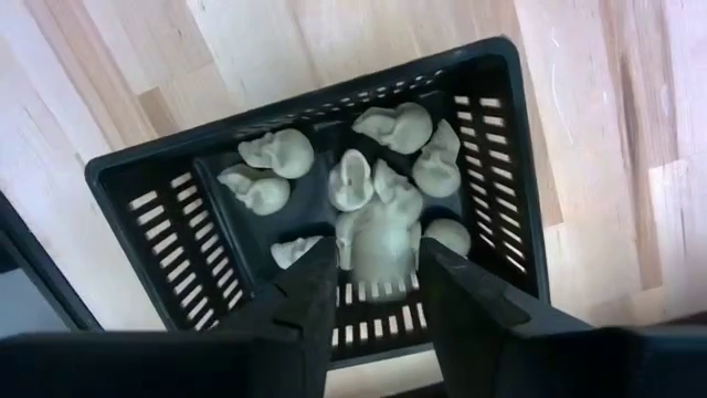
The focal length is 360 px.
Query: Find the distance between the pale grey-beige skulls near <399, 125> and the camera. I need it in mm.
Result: 153
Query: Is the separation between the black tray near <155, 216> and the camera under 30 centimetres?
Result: Yes.
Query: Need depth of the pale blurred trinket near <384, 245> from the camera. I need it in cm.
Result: 16.7
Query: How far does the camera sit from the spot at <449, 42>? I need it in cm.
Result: 16.2
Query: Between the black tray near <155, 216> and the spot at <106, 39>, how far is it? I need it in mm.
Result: 92
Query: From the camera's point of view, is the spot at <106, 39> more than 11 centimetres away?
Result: Yes.
